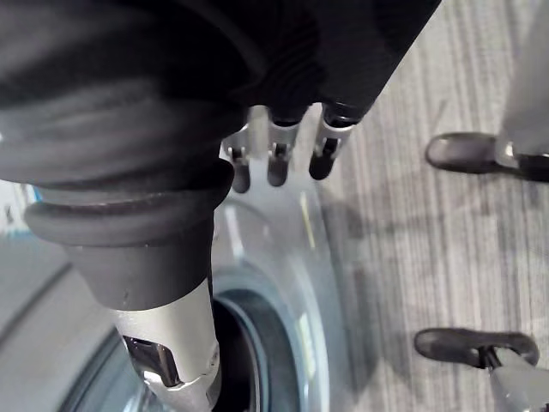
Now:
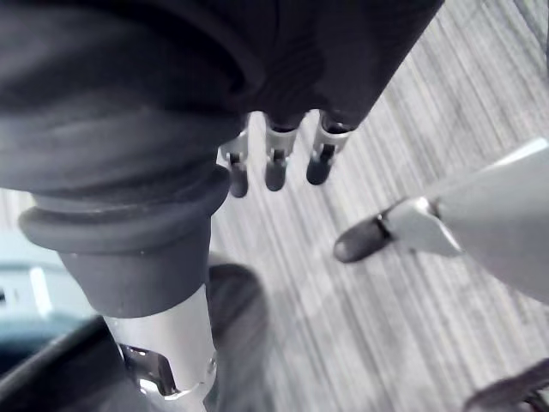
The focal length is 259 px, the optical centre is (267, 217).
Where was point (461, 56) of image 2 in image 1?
out of view
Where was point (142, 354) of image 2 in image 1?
on the gripper
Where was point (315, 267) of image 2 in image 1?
[473, 243]
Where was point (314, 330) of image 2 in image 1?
[450, 308]
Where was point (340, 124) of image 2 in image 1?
on the gripper
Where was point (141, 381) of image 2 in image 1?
on the gripper
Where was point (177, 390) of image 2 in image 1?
on the gripper
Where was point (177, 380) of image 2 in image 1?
on the gripper
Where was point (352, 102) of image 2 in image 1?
on the gripper
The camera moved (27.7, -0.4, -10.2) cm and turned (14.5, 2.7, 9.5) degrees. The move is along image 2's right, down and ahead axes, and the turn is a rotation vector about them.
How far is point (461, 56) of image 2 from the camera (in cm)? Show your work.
Same point in image 1: out of view, so can't triangulate
Depth ≈ 51.6 cm
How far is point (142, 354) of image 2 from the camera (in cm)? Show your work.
Same point in image 1: it moves with the camera, so can't triangulate
Depth ≈ 6.7 cm
